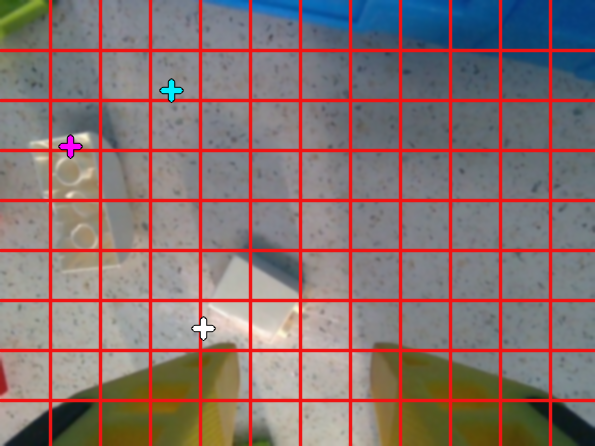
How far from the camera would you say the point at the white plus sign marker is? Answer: About 20.2 centimetres.
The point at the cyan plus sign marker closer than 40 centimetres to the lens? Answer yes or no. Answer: Yes.
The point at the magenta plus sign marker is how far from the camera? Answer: About 16.7 centimetres.
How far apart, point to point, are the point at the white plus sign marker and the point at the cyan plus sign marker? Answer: About 12.6 centimetres.
